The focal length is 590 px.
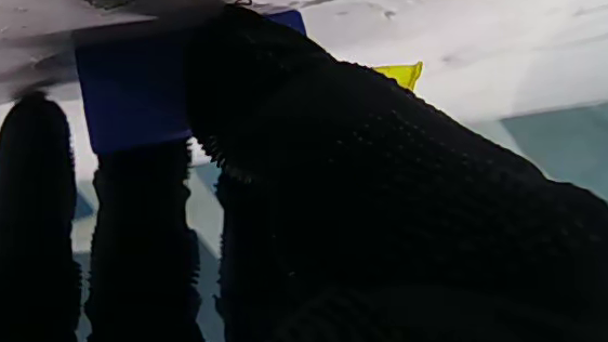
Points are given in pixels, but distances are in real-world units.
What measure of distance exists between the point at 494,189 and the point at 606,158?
2.512 ft

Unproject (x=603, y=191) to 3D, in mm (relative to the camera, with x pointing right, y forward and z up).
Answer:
(316, 745, -18)

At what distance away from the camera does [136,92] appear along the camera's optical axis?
0.091 m

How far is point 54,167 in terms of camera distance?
99 millimetres

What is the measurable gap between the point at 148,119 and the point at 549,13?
3.74 inches

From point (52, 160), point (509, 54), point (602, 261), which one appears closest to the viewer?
point (602, 261)

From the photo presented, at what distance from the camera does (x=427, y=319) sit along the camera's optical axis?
0.162 ft

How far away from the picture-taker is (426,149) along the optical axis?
63mm

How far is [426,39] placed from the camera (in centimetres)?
13.6

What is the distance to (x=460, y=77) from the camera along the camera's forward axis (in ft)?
0.652

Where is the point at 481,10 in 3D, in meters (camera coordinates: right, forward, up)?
(0.033, 0.124, 0.032)

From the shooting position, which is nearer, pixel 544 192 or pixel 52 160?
pixel 544 192

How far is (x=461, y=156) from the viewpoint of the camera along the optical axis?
0.062m

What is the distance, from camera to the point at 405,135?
0.211 feet

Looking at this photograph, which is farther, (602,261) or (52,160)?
(52,160)

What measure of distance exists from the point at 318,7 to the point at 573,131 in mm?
716

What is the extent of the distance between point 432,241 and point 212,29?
0.045 metres
